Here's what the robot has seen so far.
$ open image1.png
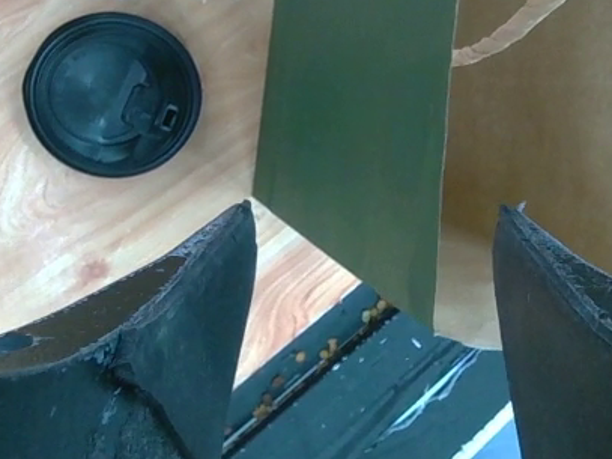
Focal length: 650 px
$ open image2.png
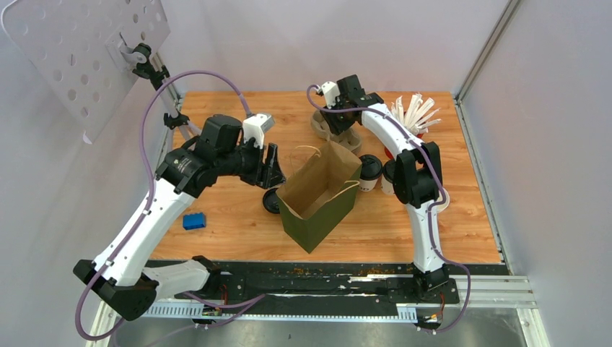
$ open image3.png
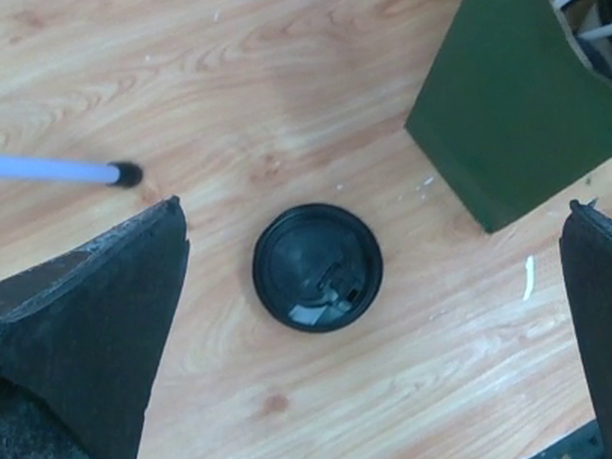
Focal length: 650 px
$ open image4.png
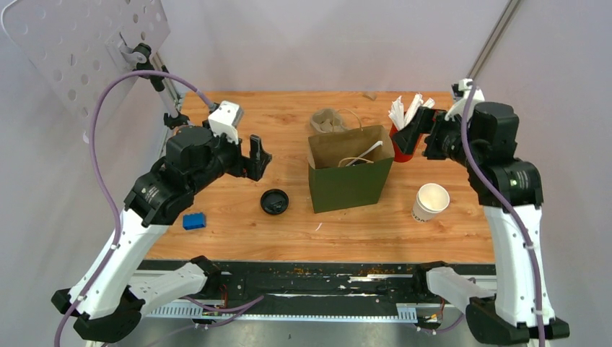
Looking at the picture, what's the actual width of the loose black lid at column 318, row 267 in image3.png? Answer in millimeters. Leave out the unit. 92
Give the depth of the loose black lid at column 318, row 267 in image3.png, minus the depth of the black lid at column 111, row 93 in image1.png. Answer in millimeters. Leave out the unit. 99
